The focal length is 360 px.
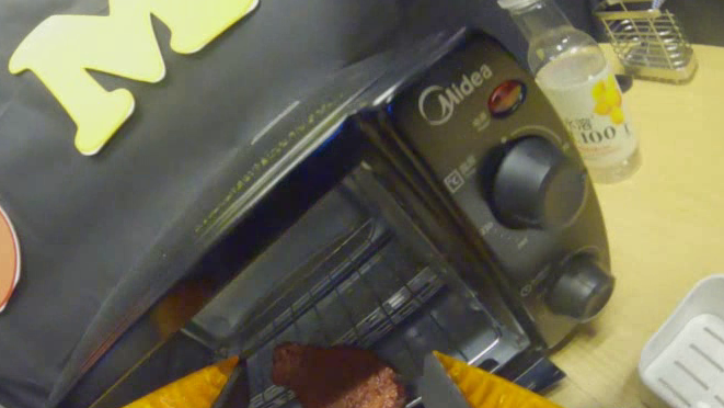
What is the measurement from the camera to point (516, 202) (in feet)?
0.354

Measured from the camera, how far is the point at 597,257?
0.141 metres

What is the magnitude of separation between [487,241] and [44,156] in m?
0.553

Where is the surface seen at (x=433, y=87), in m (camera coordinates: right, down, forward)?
(0.021, -0.038, 0.095)

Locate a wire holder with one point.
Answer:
(643, 33)

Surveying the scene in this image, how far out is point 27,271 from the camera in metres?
0.312

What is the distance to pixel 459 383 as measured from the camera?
0.358ft

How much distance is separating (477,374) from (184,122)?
0.446 m

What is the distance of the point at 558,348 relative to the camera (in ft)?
0.599

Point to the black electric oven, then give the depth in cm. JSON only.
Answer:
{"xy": [501, 153], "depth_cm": 10.9}

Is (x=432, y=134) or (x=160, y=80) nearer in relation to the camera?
(x=432, y=134)

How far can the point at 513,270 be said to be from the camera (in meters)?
0.125

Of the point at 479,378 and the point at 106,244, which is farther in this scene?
the point at 106,244

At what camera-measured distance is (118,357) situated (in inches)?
4.00

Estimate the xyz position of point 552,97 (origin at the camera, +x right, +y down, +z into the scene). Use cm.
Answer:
(14.8, -9.4, 22.9)

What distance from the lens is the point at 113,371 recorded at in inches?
4.06

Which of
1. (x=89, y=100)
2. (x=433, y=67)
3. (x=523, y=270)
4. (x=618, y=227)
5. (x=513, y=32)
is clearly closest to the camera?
(x=433, y=67)

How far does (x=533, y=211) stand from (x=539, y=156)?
0.066 ft

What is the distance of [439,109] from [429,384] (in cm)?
12.1

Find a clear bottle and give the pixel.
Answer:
(583, 91)
